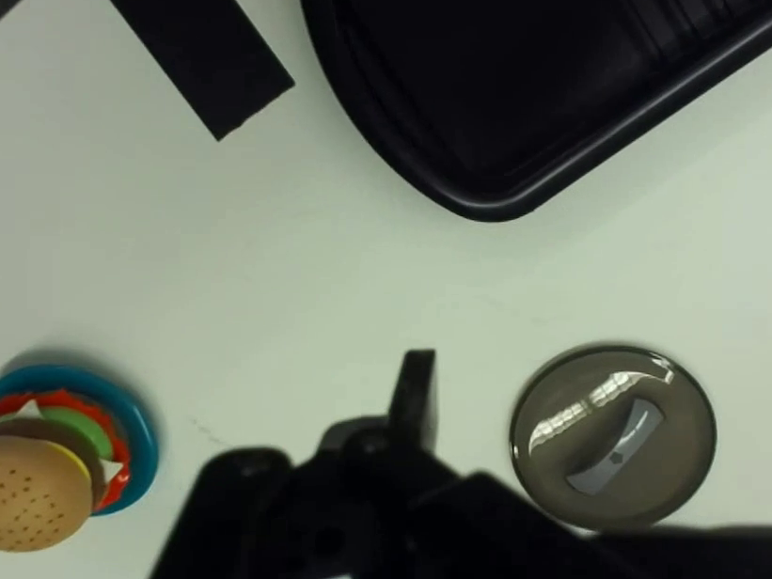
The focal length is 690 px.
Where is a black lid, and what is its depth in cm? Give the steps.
Position in the image: (613, 438)
Opposite edges: (510, 437), (716, 437)
Span in pixels = 716 - 510 = 206 px
Real span ≈ 11.4 cm
Distance from the camera = focal length × real span / span in pixels = 690 × 11.4 / 206 = 38.2 cm
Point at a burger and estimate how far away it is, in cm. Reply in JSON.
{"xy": [21, 493], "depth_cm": 33.0}
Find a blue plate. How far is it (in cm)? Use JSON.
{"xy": [145, 446], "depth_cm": 38.8}
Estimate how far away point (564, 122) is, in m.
0.335
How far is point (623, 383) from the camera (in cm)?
37.6
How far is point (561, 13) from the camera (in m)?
0.320
